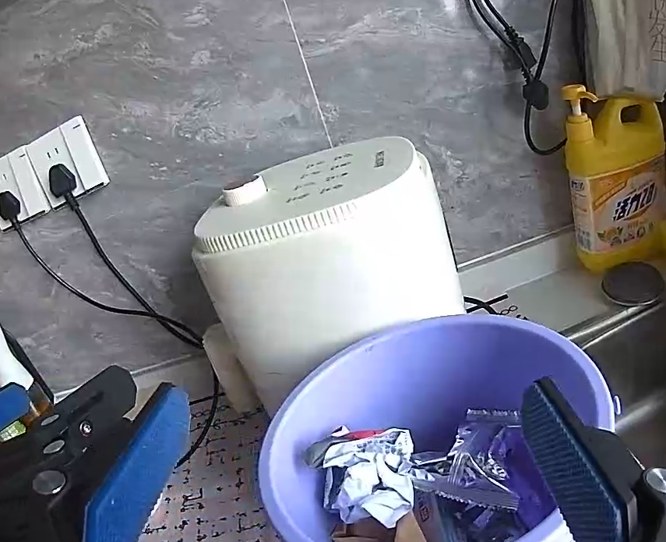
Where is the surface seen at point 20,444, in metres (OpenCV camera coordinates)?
(-0.096, 0.054, 0.117)

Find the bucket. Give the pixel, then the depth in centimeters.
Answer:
(377, 373), 33.0 centimeters

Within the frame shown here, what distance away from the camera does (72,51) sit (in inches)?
17.69

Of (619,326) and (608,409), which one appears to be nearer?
(608,409)

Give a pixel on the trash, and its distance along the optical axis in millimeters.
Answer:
(400, 483), 269 millimeters

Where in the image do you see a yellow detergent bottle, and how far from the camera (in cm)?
(614, 186), 49.5 cm

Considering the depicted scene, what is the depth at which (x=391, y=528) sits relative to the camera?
27.7 cm

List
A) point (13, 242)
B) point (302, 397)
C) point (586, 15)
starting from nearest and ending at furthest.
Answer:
point (302, 397)
point (586, 15)
point (13, 242)

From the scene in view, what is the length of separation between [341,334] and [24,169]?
0.440m

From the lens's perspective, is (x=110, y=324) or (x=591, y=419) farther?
(x=110, y=324)

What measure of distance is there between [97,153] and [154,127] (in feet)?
0.255

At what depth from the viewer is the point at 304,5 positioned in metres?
0.463

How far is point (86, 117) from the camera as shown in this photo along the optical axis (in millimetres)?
483

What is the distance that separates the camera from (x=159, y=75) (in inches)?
18.75

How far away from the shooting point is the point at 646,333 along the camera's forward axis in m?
0.484

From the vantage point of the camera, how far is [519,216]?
58.7cm

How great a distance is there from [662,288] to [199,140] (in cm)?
57.4

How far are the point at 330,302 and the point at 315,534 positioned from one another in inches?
6.28

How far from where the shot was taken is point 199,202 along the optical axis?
21.31 inches

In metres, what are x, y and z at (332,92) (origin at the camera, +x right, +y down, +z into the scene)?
(-0.002, -0.198, 0.506)
